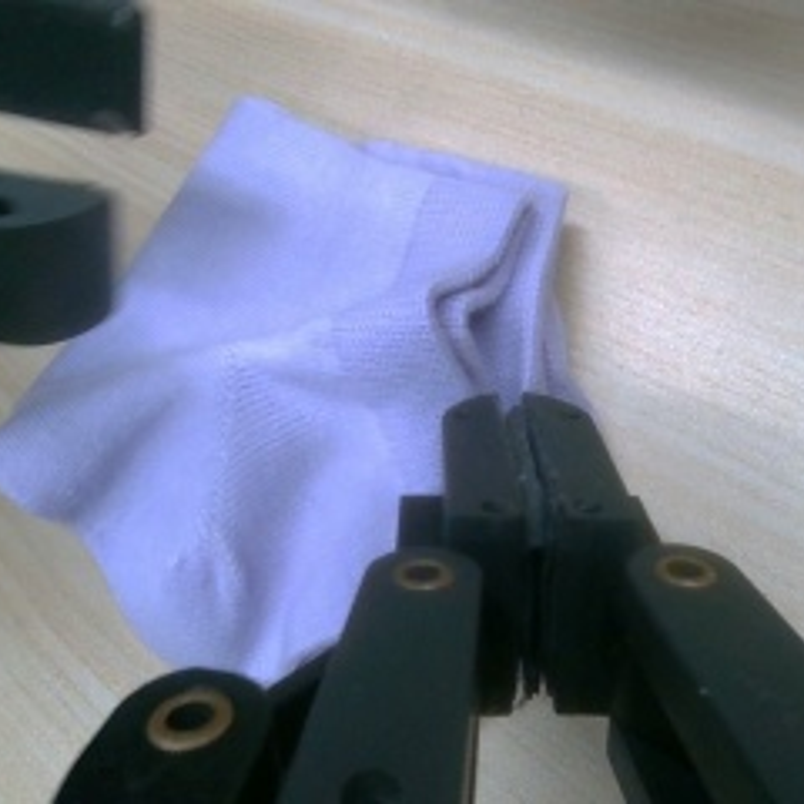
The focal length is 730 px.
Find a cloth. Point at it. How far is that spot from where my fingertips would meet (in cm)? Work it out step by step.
Where the fingertips would meet: at (498, 444), depth ≈ 11.2 cm
Cloth: at (219, 437), depth ≈ 10.2 cm
Forward = object depth - fingertip depth = 10.2 - 11.2 = -1.0 cm
Right of the fingertips ≈ -4.0 cm
Down from the fingertips ≈ -0.2 cm
Total distance = √(forward² + right² + down²) = √((-1.0)² + (-4.0)² + (-0.2)²) = 4.1 cm
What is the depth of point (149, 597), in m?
0.104
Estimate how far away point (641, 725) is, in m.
0.067
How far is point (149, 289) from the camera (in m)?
0.138
